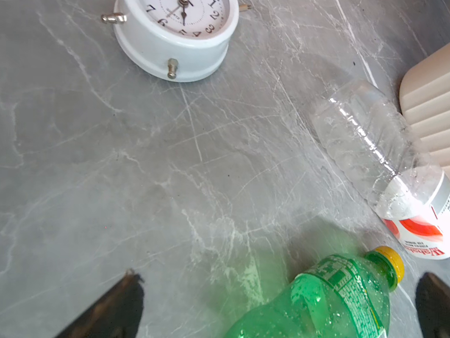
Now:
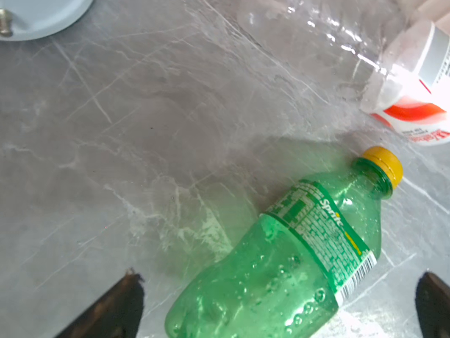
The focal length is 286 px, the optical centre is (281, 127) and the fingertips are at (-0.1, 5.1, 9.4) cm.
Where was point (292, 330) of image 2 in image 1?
out of view
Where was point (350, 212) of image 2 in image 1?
[372, 292]
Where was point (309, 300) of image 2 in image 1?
out of view
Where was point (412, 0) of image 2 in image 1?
[427, 145]
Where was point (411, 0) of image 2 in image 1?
[426, 145]
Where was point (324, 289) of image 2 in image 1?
out of view
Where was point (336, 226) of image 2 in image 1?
[365, 300]
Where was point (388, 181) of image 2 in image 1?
[394, 277]
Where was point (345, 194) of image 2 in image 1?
[369, 277]
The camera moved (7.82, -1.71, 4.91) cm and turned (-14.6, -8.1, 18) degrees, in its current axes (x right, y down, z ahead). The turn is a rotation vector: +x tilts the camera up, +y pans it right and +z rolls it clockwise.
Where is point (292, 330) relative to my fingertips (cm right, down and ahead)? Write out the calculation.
In image 1: out of view, so can't triangulate
Estimated depth ≈ 13.0 cm
Right of the camera ≈ 0.5 cm
Down from the camera ≈ 8.7 cm
Offset = (right, down, depth) - fingertips = (0.5, 8.7, 13.0) - (-0.1, 5.1, 9.4) = (0.6, 3.6, 3.6) cm
If I closed now, would that point be between the fingertips? no
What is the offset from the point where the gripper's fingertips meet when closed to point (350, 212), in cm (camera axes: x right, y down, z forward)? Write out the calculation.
In image 1: (372, 292)
Lens distortion: small
Corrected for the turn = (372, 292) rotated by (14.6, 8.1, -18) degrees = (443, 174)
Disparity in x = 443 - 350 = 93 px
Pixels from centre = 443 - 281 = 162 px
Depth = (focal length · move right - pixels from centre · move ahead) / disparity = (286 · 7.82 - 162 · 4.91) / 93 = (2236.52 - 795.42) / 93 = 1441.1 / 93 = 15.5 cm
Right of the camera ≈ 3.8 cm
Down from the camera ≈ 4.3 cm
Offset = (right, down, depth) - fingertips = (3.8, 4.3, 15.5) - (-0.1, 5.1, 9.4) = (3.9, -0.8, 6.1) cm
If I closed now, would that point be between the fingertips? no
